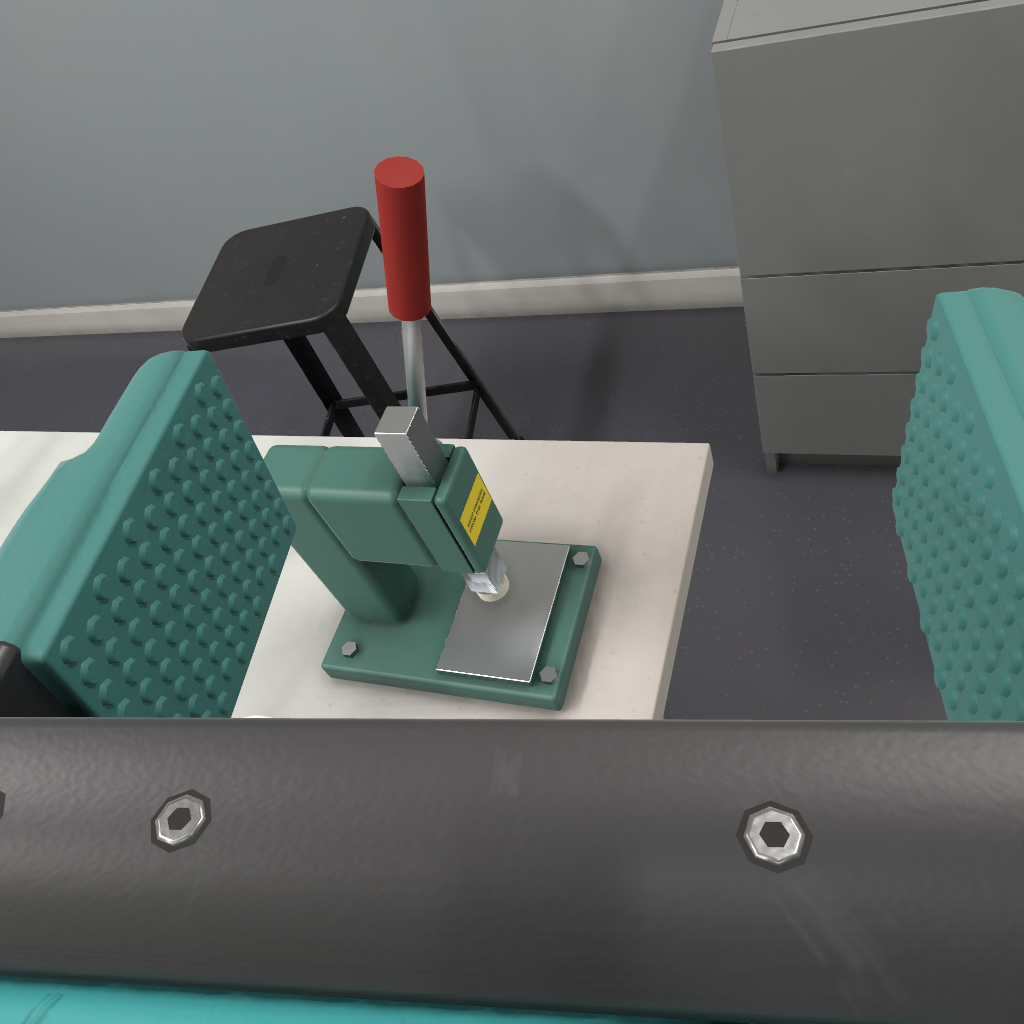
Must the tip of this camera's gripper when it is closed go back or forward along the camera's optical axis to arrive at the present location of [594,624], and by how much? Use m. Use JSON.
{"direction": "forward", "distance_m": 0.582}

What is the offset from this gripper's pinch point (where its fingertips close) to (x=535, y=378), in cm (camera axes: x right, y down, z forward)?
(4.6, -29.1, 190.5)

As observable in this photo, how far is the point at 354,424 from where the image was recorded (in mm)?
1926

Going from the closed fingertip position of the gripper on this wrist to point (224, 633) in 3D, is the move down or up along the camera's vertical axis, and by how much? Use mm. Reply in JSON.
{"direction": "down", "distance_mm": 29}

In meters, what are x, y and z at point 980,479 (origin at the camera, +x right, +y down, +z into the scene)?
(0.049, -0.003, 0.093)

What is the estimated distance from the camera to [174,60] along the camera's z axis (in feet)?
6.180

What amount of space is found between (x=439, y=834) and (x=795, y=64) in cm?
117.3

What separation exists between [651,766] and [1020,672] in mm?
44

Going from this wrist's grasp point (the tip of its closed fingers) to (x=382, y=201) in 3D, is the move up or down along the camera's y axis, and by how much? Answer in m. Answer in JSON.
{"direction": "up", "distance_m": 0.143}

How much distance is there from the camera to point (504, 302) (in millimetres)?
2167

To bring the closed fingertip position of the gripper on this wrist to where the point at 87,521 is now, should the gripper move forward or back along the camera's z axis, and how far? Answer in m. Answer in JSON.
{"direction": "back", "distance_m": 0.027}

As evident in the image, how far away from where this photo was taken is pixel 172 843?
66mm

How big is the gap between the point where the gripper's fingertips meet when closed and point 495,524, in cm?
50.7

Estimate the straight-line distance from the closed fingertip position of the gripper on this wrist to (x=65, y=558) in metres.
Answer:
0.067

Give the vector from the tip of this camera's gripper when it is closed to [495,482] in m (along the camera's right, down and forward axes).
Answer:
(-0.023, -0.015, 0.708)

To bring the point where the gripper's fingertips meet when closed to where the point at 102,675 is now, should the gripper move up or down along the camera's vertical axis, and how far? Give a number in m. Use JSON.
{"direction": "down", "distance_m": 0.030}

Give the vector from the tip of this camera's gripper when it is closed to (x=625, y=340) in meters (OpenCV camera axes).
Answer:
(0.249, -0.375, 1.892)

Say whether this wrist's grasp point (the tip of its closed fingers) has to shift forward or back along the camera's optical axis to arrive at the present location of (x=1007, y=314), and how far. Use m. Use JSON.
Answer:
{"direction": "back", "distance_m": 0.029}

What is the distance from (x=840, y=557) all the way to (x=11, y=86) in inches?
82.06

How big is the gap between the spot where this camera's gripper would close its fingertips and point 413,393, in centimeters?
45.5
